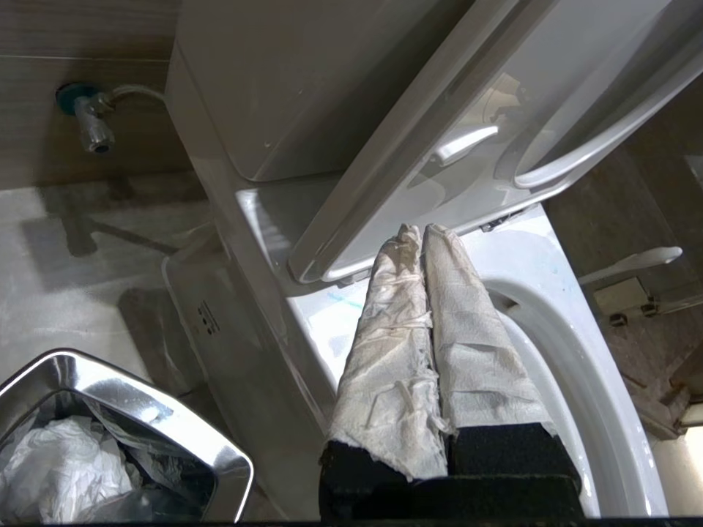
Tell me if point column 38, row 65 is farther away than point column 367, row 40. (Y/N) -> Y
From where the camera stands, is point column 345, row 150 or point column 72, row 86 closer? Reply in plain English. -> That's point column 345, row 150.
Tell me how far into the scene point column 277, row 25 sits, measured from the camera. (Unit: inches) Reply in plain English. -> Its depth is about 12.0in.
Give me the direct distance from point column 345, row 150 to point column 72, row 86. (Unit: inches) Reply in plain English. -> About 14.5in.
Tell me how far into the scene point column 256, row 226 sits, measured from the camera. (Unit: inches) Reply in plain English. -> The camera is 15.7in from point column 256, row 226.
